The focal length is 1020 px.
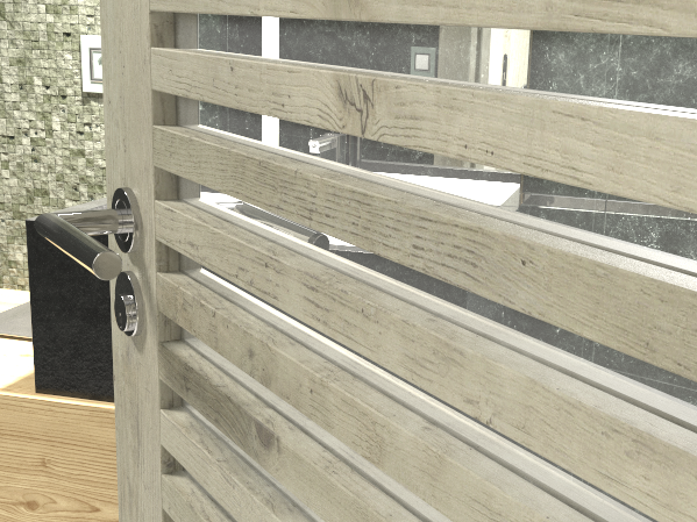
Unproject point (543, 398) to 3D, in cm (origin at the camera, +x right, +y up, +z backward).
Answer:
(9, -6, -47)

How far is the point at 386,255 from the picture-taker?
1.91 feet

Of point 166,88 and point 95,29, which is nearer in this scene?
point 166,88

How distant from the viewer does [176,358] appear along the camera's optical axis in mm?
916

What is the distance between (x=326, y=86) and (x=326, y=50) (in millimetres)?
49

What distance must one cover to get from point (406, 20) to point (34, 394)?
61.0 inches

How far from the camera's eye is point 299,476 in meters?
0.71

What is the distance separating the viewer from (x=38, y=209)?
8.42 feet

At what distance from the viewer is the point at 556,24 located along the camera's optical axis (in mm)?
440

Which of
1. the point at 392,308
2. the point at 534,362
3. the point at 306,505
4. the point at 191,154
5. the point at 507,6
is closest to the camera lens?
the point at 507,6

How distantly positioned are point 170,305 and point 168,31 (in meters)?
0.24

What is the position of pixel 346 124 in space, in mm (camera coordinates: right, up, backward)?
(0, 81, -612)

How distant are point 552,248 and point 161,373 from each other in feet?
1.89

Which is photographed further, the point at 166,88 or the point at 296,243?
the point at 166,88

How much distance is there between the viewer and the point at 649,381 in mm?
435

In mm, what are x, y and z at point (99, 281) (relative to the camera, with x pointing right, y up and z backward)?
(-431, -38, -1842)

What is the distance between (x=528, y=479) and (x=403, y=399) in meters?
0.12

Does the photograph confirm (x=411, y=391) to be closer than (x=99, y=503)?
Yes

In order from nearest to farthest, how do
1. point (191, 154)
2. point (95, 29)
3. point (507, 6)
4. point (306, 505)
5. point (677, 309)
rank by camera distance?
1. point (677, 309)
2. point (507, 6)
3. point (306, 505)
4. point (191, 154)
5. point (95, 29)

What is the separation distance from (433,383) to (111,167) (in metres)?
0.57

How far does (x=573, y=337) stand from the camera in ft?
1.57

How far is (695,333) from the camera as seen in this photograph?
38cm

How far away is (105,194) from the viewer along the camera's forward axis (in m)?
2.50
